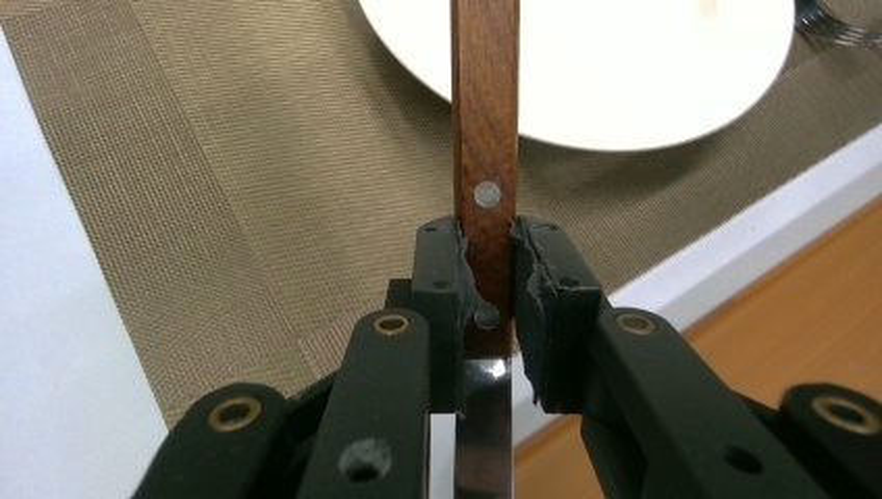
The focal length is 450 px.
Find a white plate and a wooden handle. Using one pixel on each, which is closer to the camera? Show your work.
White plate: at (647, 69), depth ~ 22.1 cm
Wooden handle: at (485, 23), depth ~ 9.1 cm
Depths: 9.1 < 22.1
Closer: wooden handle
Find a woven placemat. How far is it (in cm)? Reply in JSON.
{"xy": [246, 129], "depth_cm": 20.8}
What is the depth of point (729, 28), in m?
0.217
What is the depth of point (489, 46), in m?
0.092
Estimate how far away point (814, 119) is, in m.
0.240
